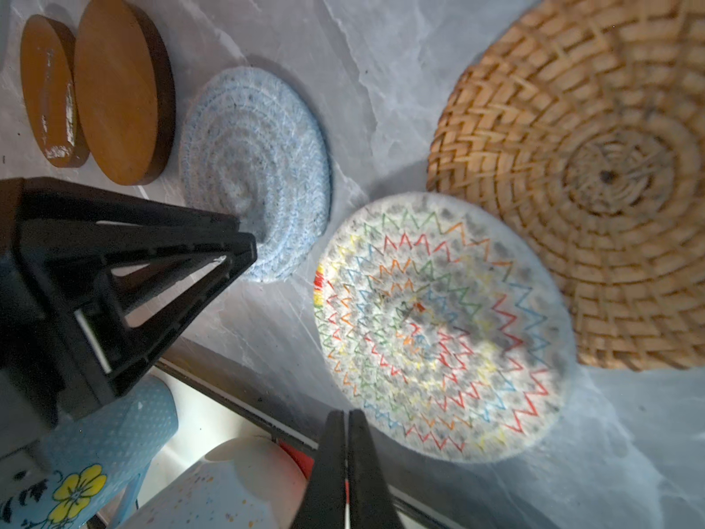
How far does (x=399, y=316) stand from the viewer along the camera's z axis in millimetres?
125

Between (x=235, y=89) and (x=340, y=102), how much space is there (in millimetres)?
60

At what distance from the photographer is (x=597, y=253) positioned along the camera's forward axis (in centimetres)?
9.1

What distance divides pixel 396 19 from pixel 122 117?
0.191 metres

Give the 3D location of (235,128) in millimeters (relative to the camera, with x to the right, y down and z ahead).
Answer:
(-61, -66, 153)

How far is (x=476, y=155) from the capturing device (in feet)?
0.329

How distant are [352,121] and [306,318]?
9.7cm

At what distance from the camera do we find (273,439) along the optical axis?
0.189m

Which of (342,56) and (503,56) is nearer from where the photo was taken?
(503,56)

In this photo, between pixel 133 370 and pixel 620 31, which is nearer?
pixel 620 31

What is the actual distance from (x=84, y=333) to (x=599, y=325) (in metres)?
0.163

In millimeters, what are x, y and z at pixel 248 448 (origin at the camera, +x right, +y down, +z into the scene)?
(-61, 101, 177)

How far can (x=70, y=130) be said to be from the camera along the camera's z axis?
0.772ft

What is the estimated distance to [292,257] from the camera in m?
0.153

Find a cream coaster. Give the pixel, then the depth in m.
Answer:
[441,320], 0.115 m

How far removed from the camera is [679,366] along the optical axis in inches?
3.46

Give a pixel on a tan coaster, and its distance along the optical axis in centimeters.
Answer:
(624, 184), 8.5 centimeters

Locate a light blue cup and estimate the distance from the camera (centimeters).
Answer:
(122, 435), 21.1 centimeters

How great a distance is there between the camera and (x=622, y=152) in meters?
0.084

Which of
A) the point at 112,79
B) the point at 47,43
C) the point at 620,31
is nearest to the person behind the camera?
the point at 620,31
